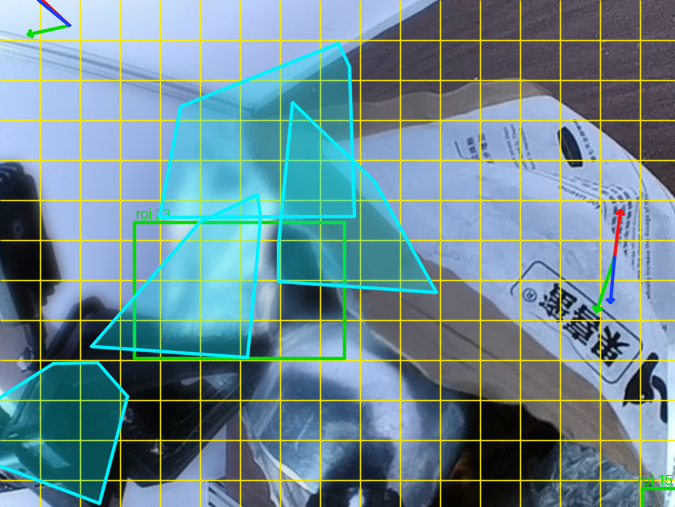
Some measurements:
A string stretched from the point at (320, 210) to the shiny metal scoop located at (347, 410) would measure 0.05 metres.
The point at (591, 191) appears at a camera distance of 0.14 metres.
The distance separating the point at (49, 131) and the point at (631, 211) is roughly 0.80 metres.
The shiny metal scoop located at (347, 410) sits 0.10 metres from the camera.
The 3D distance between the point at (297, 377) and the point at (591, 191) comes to 0.12 metres.
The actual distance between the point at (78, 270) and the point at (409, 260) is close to 0.70 metres.
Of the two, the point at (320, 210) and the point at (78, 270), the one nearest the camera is the point at (320, 210).
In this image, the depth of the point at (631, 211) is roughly 0.14 metres.
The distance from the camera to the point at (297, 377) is 0.11 metres.
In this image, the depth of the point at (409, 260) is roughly 0.11 metres.
